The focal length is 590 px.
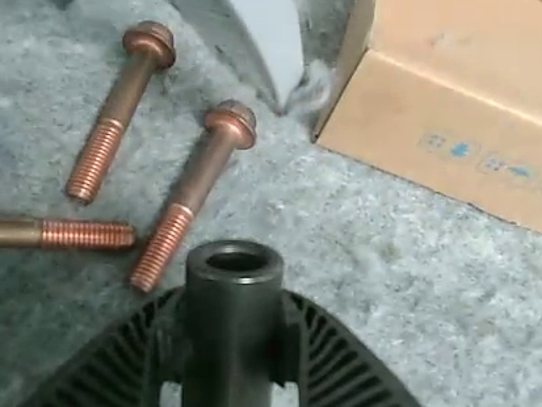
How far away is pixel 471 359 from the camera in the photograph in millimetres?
196

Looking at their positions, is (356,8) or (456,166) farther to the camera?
(356,8)

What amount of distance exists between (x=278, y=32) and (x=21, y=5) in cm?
13.2

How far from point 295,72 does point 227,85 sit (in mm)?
83

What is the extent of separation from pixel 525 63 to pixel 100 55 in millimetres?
193

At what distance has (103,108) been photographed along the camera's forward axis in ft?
0.680

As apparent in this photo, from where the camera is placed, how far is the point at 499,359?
0.199 metres

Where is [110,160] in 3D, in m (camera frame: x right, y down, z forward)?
(-0.053, -0.014, 0.195)

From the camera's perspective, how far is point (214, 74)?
0.229m

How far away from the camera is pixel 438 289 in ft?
0.678

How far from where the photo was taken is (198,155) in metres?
0.201

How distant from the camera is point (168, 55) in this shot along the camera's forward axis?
8.46 inches

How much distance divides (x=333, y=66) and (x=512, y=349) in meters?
0.129

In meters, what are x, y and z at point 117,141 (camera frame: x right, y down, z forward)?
(-0.051, -0.021, 0.197)

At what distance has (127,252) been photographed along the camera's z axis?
7.26 inches

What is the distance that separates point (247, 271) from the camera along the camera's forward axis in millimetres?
125

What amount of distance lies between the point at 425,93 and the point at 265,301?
104mm

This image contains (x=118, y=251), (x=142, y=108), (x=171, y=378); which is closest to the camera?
(x=171, y=378)

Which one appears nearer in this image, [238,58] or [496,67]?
[238,58]

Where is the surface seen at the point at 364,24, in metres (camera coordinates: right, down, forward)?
(0.033, -0.063, 0.207)

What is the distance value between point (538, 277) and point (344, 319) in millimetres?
82

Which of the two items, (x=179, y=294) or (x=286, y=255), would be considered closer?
(x=179, y=294)

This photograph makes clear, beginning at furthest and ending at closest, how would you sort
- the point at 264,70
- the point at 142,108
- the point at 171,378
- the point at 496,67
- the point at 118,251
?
the point at 496,67, the point at 142,108, the point at 118,251, the point at 264,70, the point at 171,378
